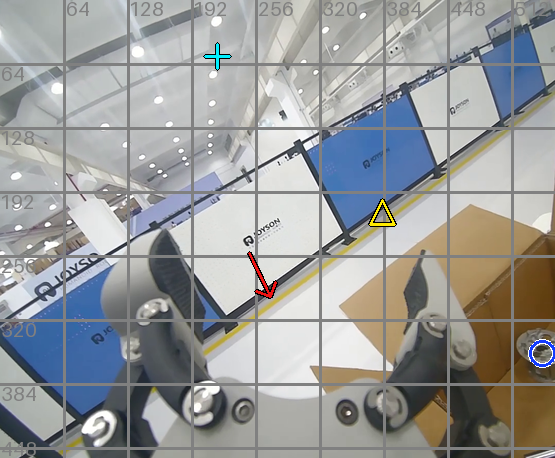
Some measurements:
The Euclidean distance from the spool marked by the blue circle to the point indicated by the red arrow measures 2.30 m.
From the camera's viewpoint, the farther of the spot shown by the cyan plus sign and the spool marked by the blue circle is the spot shown by the cyan plus sign.
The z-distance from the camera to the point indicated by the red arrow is 2.47 m.
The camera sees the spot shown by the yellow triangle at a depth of 2.79 m.
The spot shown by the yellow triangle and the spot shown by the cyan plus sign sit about 10.13 m from each other.
